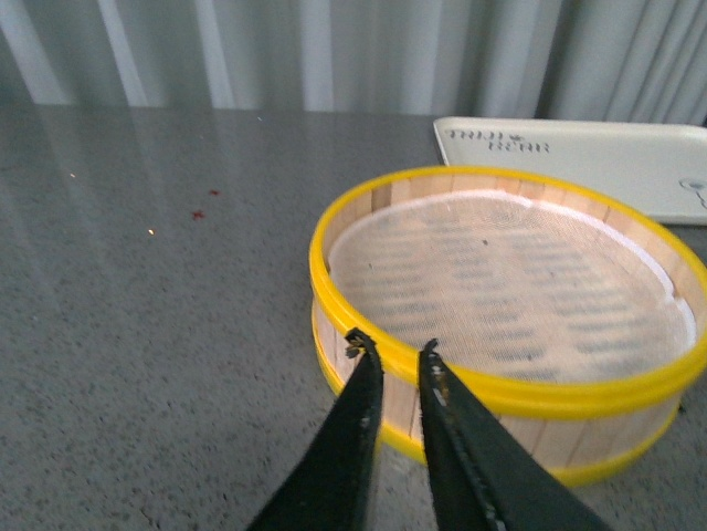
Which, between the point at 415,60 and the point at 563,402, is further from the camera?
the point at 415,60

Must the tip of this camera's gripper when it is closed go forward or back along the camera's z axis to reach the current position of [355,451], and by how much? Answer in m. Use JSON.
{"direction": "back", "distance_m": 0.034}

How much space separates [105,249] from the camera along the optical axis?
1.171 feet

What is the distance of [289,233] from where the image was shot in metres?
0.382

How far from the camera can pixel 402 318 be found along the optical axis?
0.254 m

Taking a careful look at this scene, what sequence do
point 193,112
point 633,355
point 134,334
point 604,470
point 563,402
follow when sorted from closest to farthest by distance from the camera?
point 563,402, point 604,470, point 633,355, point 134,334, point 193,112

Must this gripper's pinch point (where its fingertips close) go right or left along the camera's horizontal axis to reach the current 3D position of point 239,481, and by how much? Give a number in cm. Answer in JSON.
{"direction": "left", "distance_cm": 6.1}

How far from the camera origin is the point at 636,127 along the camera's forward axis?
643mm

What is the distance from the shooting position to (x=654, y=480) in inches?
8.10

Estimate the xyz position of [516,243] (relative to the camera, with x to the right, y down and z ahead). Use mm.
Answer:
(121, -21, 325)

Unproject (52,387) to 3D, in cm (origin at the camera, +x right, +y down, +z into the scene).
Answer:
(-16.6, 6.4, 24.2)

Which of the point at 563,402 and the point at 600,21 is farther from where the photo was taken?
the point at 600,21

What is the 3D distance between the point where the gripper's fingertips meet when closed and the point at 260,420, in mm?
149

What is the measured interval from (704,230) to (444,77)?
39.5 centimetres

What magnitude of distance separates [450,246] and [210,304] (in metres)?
0.175

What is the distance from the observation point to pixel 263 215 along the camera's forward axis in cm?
40.9

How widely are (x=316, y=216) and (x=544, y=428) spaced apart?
0.924 ft

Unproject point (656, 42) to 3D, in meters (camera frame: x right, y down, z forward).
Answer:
(0.407, -0.307, 0.585)

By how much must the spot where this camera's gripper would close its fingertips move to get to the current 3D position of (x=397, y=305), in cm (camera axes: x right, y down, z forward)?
(1.7, -0.1, 16.1)

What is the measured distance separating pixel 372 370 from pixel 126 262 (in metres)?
0.313

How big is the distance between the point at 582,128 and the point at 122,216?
0.623 m

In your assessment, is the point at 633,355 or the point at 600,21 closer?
the point at 633,355

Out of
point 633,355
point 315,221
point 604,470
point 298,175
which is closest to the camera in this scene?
point 604,470

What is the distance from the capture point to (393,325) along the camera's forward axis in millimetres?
248

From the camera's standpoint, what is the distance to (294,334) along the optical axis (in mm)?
281

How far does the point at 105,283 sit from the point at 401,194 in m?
0.228

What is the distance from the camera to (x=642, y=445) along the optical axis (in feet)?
0.666
